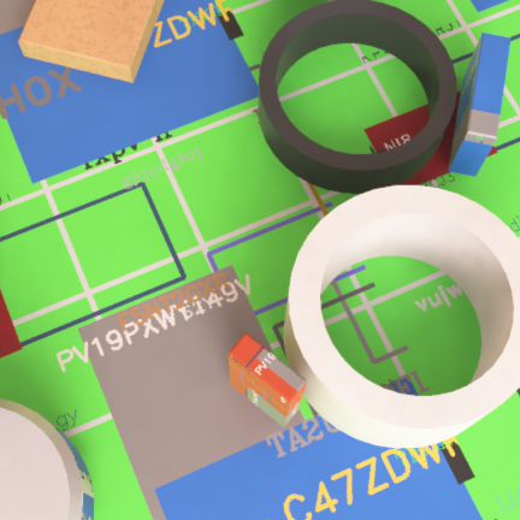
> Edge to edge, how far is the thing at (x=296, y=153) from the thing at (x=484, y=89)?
0.5 centimeters
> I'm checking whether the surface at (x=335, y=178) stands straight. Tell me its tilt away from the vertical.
0°
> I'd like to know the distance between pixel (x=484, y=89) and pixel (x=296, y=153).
8.8 centimeters
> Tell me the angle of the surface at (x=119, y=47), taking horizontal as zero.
0°
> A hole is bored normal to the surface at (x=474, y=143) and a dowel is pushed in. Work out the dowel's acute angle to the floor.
0°
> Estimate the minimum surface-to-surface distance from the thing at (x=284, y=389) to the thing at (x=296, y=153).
9.4 centimeters
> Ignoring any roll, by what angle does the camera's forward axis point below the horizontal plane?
69°
